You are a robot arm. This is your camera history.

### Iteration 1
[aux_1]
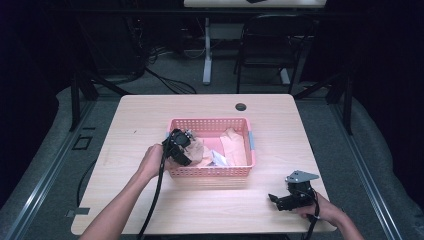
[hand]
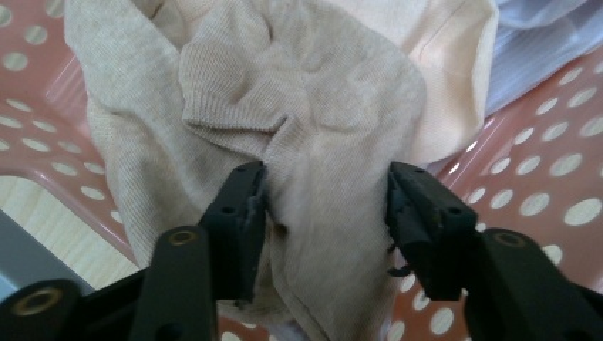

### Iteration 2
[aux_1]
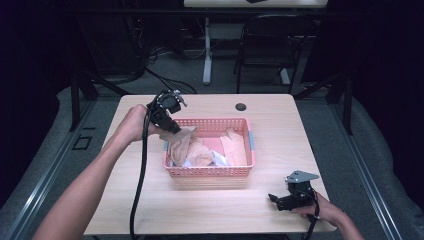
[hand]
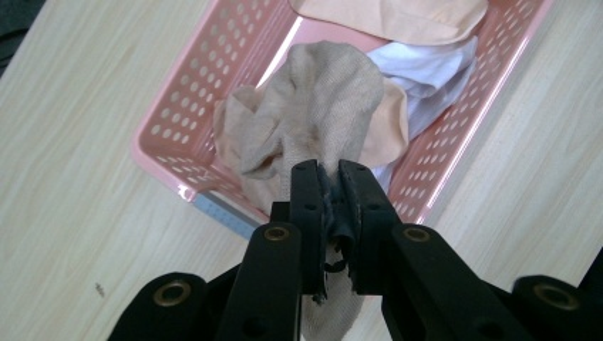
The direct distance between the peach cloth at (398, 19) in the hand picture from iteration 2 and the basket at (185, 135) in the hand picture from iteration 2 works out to 225 mm.
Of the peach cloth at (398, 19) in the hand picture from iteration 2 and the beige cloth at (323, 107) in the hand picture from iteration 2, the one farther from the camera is the peach cloth.
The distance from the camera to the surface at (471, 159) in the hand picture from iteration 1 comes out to 139 mm.
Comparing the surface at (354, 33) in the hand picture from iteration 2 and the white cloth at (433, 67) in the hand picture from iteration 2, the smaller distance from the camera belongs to the white cloth at (433, 67) in the hand picture from iteration 2.
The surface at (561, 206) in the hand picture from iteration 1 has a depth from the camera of 84 mm.
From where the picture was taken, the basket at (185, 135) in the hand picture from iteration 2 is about 283 mm away.
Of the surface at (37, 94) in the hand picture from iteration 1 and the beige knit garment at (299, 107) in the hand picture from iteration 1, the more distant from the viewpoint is the surface at (37, 94) in the hand picture from iteration 1.
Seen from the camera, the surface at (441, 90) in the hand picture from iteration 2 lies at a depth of 265 mm.
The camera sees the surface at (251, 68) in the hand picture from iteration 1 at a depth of 99 mm.
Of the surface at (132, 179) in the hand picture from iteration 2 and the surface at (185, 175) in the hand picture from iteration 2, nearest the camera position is the surface at (185, 175) in the hand picture from iteration 2.
